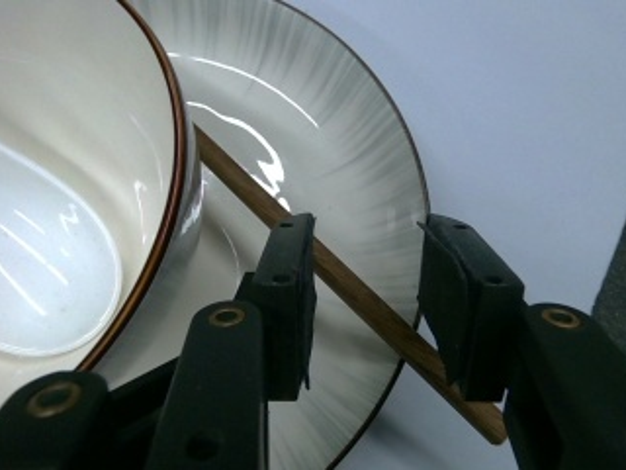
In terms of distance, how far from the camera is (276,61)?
0.153 metres

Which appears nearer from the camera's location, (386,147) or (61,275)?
(61,275)

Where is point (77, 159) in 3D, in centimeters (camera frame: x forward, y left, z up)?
(13.5, 7.3, 2.3)

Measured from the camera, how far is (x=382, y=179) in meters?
0.139

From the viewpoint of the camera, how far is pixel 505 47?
0.611 feet

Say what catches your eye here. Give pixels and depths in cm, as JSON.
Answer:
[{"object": "plate", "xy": [349, 138], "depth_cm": 14.5}, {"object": "white spoon", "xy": [6, 255], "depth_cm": 11.4}, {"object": "bowl", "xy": [65, 118], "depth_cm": 13.2}]

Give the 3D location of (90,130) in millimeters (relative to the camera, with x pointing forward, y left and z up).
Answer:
(132, 68, 32)

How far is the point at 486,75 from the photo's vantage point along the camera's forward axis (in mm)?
181

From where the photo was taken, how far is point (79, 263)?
0.117 meters

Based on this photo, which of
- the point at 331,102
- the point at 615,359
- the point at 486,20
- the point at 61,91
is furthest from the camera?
the point at 486,20

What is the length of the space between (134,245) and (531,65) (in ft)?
0.585

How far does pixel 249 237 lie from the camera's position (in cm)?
14.6

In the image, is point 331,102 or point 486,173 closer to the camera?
point 331,102

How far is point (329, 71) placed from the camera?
0.146 meters

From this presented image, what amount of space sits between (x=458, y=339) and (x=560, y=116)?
0.479ft

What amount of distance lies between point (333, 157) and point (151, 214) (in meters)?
0.062

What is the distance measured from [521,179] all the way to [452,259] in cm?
10.8

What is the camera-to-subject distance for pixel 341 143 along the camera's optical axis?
146mm
